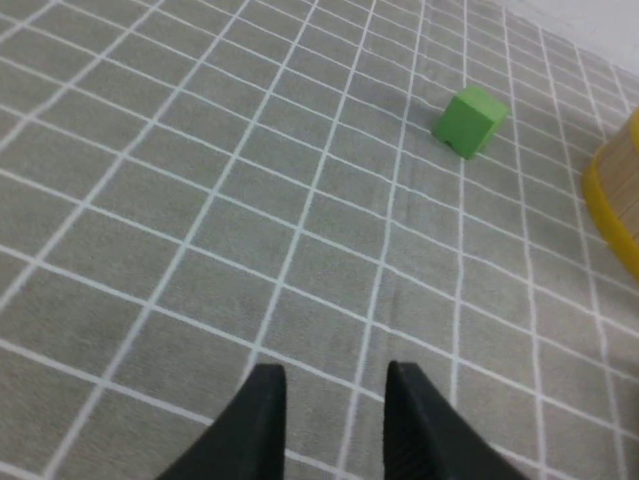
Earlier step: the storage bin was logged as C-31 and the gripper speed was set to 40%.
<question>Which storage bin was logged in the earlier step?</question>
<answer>The storage bin was logged as C-31.</answer>
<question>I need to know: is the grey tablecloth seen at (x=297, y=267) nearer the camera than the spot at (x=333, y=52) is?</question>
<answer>yes</answer>
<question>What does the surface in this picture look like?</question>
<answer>It is a flat grey surface marked with a grid of pale lines.</answer>
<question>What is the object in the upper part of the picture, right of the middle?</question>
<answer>A green block</answer>
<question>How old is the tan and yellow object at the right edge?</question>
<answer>The photo can't show how old it is.</answer>
